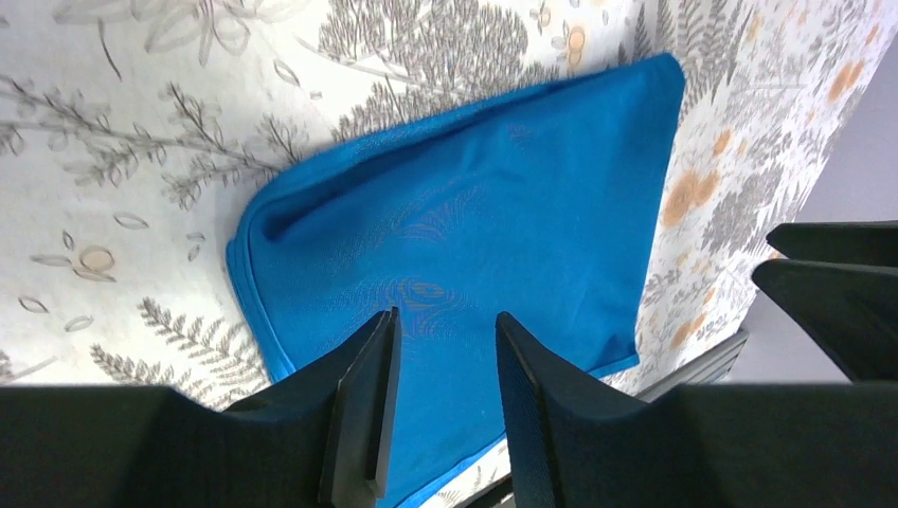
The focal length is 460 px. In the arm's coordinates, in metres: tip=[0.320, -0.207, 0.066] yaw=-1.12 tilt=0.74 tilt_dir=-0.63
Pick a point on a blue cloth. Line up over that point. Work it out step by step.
Blue cloth: at (476, 214)
Where the gripper would land: (371, 257)
Offset right in the image ≈ 0.054 m
Offset up in the image ≈ 0.003 m
Image right, in the arm's axes = (cos(yaw), sin(yaw)) = (cos(-1.12), sin(-1.12)) = (0.436, -0.900)
Image up, in the arm's axes = (-sin(yaw), cos(yaw)) = (0.900, 0.436)
Move = offset right × image right + offset up × image up = 0.054 × (0.436, -0.900) + 0.003 × (0.900, 0.436) = (0.026, -0.047) m
Goal = tip + move = (0.320, -0.207) + (0.026, -0.047) = (0.346, -0.254) m
Length of the move = √(0.026² + (-0.047)²) = 0.054 m
Lined up to begin with (within 0.02 m)? 0.054 ≥ 0.02, so no
